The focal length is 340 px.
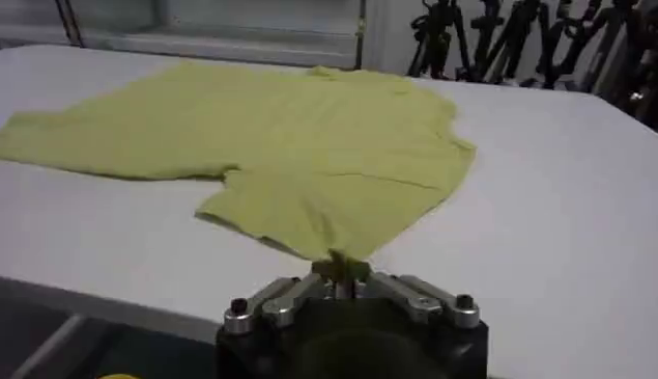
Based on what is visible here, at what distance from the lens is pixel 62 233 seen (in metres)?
0.26

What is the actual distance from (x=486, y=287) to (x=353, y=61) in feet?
3.19

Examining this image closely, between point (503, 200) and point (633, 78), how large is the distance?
1.08m

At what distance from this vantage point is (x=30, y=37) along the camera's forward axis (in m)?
1.26

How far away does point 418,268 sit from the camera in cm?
23.6

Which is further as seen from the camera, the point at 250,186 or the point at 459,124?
the point at 459,124

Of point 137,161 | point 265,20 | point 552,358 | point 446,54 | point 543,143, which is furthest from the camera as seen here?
point 265,20

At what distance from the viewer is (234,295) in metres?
0.21

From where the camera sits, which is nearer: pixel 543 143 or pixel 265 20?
pixel 543 143

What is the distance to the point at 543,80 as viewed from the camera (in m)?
1.25

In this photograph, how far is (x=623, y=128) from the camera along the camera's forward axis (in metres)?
0.49

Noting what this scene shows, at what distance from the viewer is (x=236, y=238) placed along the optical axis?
0.26m

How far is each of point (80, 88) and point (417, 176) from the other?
1.779ft

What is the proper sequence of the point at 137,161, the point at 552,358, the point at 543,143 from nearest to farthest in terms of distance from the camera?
the point at 552,358, the point at 137,161, the point at 543,143

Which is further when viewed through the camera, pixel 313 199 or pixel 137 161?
pixel 137 161

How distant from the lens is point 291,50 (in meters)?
1.11

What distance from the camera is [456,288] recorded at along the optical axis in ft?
0.73

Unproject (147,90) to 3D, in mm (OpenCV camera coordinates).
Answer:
(-284, -154, 540)

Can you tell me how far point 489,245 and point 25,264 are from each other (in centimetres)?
32.7

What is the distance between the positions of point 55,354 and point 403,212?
102.2 centimetres

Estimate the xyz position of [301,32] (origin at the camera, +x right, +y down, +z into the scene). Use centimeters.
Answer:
(-11.3, -63.0, 139.6)

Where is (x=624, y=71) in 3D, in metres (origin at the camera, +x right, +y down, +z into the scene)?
(0.896, -0.358, 1.029)

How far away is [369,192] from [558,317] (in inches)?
6.62
